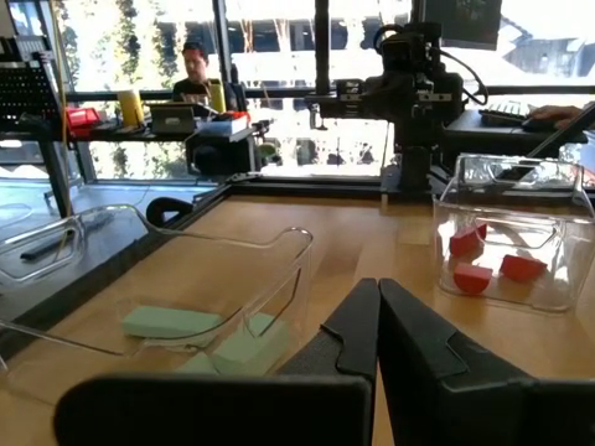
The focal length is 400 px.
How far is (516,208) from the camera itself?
69.8 cm

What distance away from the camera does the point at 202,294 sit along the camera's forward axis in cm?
48.1

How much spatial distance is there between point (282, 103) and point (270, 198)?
271.8cm

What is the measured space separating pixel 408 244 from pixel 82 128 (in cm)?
227.6

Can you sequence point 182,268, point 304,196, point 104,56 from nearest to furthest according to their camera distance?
point 182,268 < point 304,196 < point 104,56

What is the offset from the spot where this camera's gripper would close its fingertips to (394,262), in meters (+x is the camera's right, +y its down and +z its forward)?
(0.111, 0.033, 0.424)

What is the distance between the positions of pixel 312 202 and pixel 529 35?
3.069 m

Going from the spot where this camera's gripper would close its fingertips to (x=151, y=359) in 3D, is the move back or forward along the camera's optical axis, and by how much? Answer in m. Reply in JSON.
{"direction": "forward", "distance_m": 0.270}

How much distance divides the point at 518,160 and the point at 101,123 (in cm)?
233.0

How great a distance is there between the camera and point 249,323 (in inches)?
16.54

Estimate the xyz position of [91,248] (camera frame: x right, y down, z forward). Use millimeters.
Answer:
(-240, 30, 492)

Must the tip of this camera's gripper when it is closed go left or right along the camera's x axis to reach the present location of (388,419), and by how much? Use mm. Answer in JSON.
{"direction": "right", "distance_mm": 48}

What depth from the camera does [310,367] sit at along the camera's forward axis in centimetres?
6.0

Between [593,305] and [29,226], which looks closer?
[593,305]

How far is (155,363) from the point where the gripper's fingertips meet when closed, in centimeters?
32.2

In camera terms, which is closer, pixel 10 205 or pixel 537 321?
pixel 537 321

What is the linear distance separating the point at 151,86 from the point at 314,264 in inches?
136.45

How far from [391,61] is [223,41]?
3.067 meters

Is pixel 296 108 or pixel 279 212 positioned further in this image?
pixel 296 108

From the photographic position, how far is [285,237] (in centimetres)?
62.9

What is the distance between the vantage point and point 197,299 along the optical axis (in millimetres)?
473

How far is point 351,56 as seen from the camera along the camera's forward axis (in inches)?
119.33

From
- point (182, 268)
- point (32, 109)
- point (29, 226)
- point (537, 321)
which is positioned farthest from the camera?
point (29, 226)

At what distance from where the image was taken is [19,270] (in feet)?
1.283

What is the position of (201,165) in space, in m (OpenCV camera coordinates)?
(-0.600, -0.365, 2.609)

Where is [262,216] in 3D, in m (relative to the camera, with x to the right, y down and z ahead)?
(-0.061, -0.012, 0.727)

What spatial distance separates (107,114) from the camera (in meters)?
2.508
